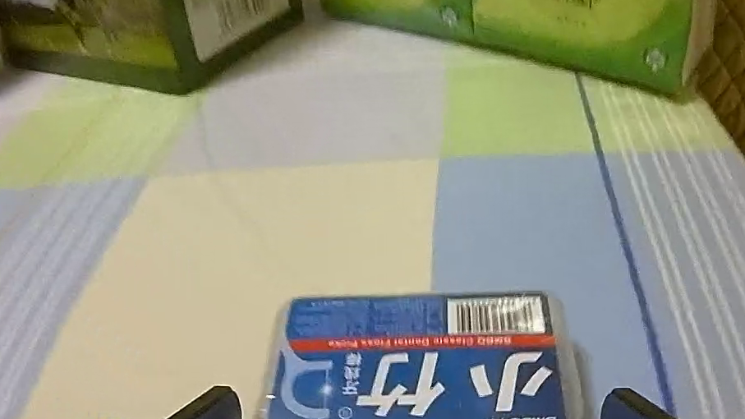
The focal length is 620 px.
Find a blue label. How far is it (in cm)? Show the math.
Location: (365, 367)
Opposite edges: (276, 370), (558, 364)
Apparent size = √((558 − 276)² + (370 − 364)²) = 282 px
Physical size ≈ 7.5 cm
Distance = focal length × physical size / apparent size = 620 × 7.5 / 282 = 16.5 cm
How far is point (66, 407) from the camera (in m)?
0.187
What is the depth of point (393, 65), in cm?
35.9
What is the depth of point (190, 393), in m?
0.192
